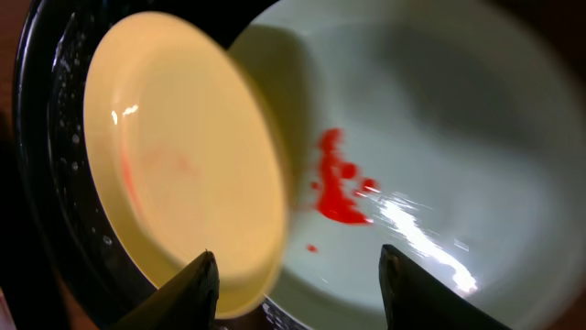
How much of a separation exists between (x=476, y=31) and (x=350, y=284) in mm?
150

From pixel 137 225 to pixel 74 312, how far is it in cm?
18.3

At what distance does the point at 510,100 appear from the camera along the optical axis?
0.438 feet

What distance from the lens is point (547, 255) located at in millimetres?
142

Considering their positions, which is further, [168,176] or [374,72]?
[168,176]

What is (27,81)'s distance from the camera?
23.9 cm

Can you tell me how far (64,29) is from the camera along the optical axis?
0.730 feet

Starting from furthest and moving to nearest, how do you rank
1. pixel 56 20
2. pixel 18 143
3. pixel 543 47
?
1. pixel 18 143
2. pixel 56 20
3. pixel 543 47

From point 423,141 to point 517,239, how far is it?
6.6cm

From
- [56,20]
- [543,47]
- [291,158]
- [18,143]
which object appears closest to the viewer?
[543,47]

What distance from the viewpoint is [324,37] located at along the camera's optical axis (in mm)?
153

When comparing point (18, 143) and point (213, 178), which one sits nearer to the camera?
point (213, 178)

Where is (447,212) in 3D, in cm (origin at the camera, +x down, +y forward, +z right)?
(2.5, 15.1, 8.0)

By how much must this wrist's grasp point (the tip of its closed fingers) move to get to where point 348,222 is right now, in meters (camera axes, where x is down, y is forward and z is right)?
(-0.001, 0.078, 0.034)

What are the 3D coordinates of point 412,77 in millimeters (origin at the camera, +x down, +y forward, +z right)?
(-42, 146, 60)

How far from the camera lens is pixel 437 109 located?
0.145 m

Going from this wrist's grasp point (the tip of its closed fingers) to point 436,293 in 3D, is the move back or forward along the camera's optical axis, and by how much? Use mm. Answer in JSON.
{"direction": "back", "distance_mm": 32}

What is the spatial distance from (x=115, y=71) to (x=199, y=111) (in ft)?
0.245

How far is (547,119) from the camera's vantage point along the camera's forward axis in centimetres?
13.1

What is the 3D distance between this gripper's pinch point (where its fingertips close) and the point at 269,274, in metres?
0.108

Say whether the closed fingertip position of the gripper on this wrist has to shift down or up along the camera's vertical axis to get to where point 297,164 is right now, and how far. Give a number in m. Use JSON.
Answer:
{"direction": "up", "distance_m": 0.034}

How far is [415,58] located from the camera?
5.61 inches

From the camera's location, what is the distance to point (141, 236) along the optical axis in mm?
242

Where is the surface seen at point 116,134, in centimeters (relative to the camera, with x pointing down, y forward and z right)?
(-2.3, 22.9, -13.5)

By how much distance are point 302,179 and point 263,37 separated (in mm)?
84

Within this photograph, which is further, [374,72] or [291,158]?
[291,158]

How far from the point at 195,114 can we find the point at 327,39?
0.315 ft
